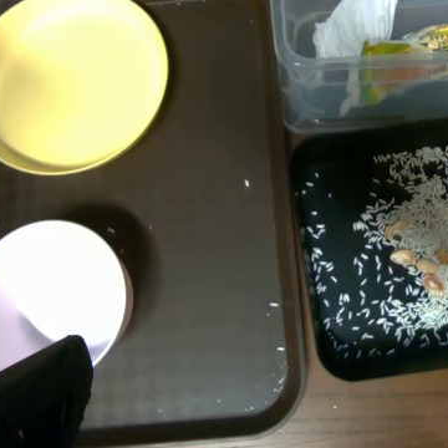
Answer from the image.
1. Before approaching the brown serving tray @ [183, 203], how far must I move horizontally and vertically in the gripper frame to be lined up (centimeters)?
You'd move 8.6 cm left and 6.0 cm down.
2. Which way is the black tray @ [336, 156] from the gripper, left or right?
I'd say right.
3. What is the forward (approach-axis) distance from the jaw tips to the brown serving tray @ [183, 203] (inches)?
About 10.0 in.
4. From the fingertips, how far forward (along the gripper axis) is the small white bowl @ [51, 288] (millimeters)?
Looks like 210 mm.
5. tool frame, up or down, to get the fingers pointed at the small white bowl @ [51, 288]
Move the gripper down.
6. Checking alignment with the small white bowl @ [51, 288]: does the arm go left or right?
Should be left.
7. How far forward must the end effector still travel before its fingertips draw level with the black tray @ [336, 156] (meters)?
0.271 m in the pointing direction.
